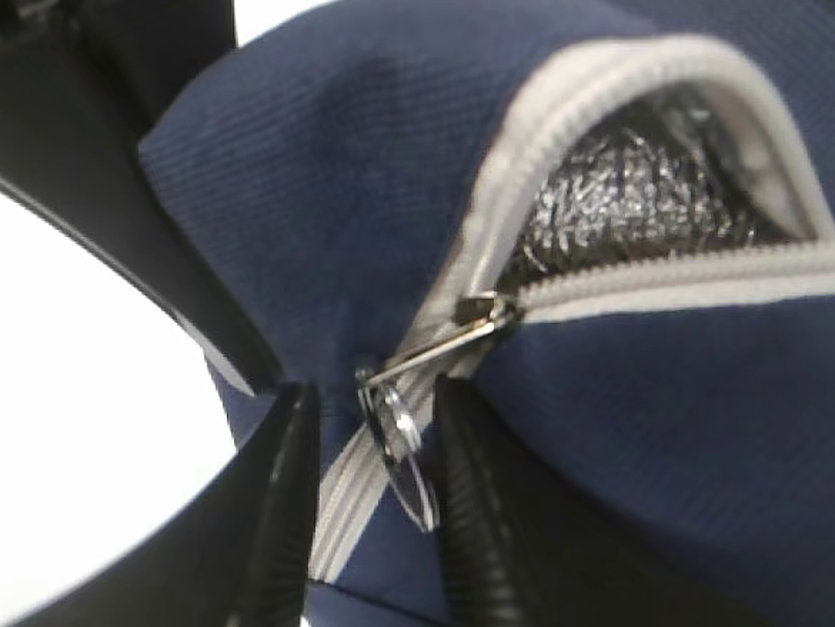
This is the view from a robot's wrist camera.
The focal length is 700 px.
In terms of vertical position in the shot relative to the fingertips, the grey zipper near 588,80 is further up.
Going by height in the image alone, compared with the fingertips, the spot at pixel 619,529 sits lower.
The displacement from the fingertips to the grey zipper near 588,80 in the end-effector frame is 1.0 inches to the right, 2.4 inches up and 0.6 inches back.
